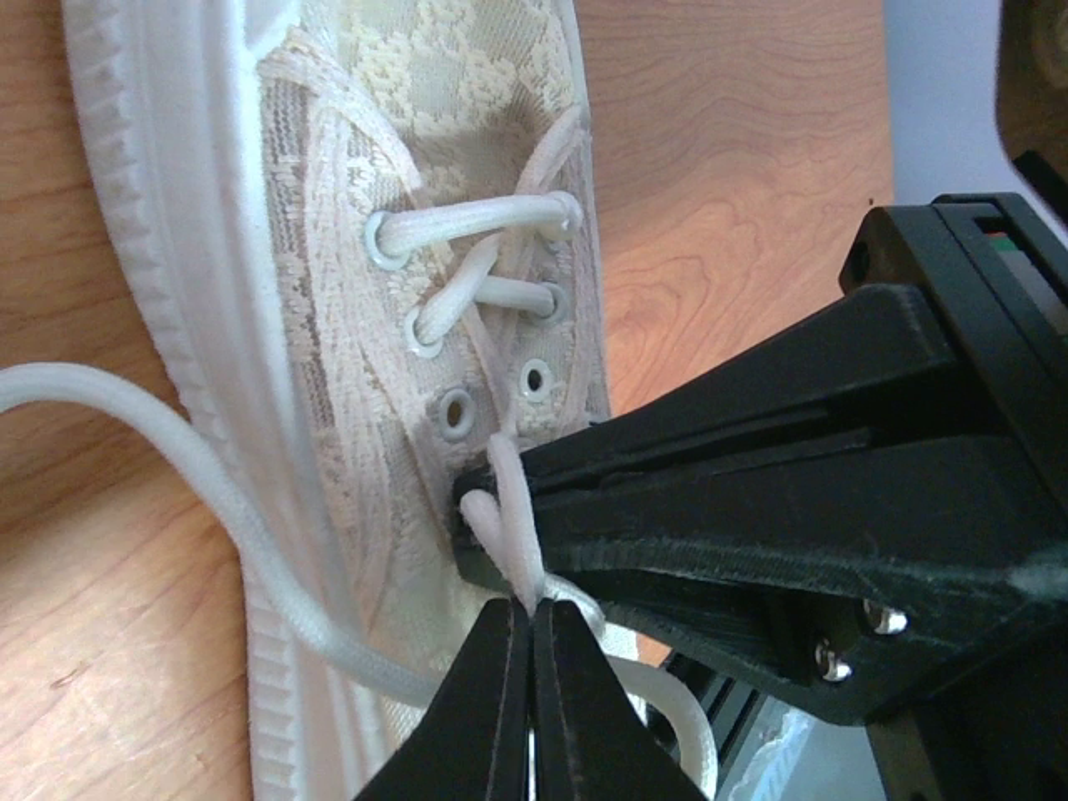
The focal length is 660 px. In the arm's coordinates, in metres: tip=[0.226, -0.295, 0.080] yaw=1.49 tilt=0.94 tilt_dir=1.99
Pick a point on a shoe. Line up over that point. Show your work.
Shoe: at (346, 187)
Going straight down, the gripper lands at: (441, 609)
Gap right in the picture ≈ -0.016 m
Gap up in the picture ≈ 0.066 m
Picture right, in the arm's axes = (cos(yaw), sin(yaw)) = (cos(1.49), sin(1.49)) = (0.081, 0.997)
Picture up, in the arm's axes = (-sin(yaw), cos(yaw)) = (-0.997, 0.081)
Move = gap right × picture right + gap up × picture up = -0.016 × (0.081, 0.997) + 0.066 × (-0.997, 0.081) = (-0.067, -0.011) m
Target = tip + move = (0.226, -0.295) + (-0.067, -0.011) = (0.159, -0.306) m
Length of the move = √((-0.067)² + (-0.011)²) = 0.068 m
Lined up to begin with (within 0.02 m)? 0.068 ≥ 0.02, so no
